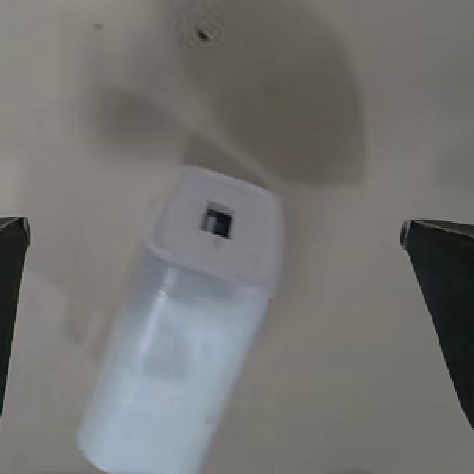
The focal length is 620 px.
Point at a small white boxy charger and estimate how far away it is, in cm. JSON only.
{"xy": [203, 280], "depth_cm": 10.7}
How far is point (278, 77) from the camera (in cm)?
12.7
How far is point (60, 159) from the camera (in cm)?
14.0
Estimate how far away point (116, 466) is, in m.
0.120
